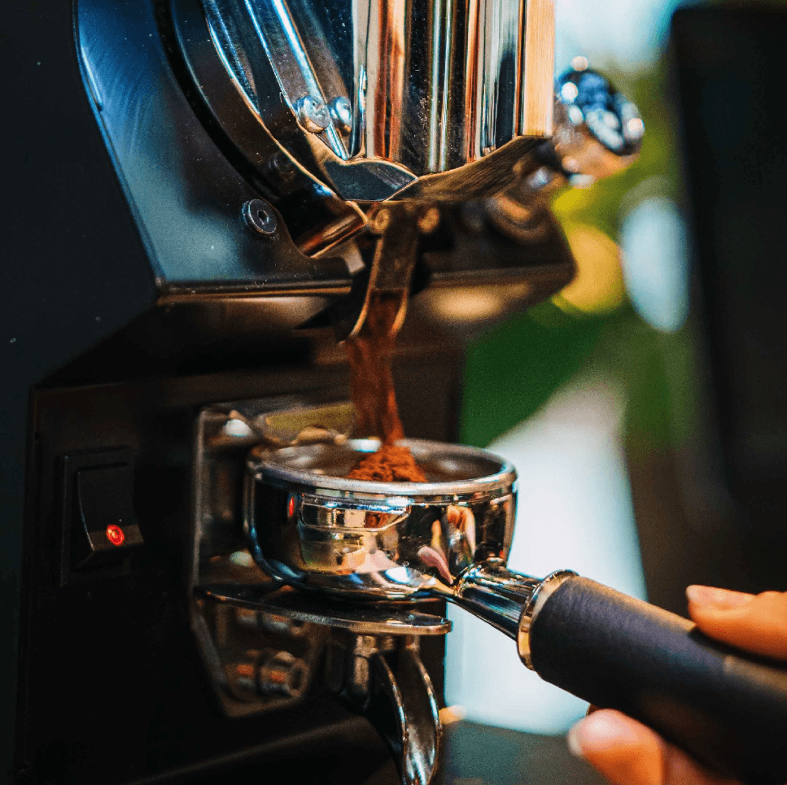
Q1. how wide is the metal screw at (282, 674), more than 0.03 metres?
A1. No

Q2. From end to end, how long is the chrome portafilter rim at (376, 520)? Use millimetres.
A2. It comes to about 70 millimetres.

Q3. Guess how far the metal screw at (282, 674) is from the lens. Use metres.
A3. Around 0.44 metres.

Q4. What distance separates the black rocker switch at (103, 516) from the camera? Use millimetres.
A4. The camera is 399 millimetres from the black rocker switch at (103, 516).

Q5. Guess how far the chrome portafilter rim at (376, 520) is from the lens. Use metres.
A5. That's 0.39 metres.

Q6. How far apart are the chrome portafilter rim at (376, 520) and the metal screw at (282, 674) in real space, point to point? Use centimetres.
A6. roughly 8 centimetres

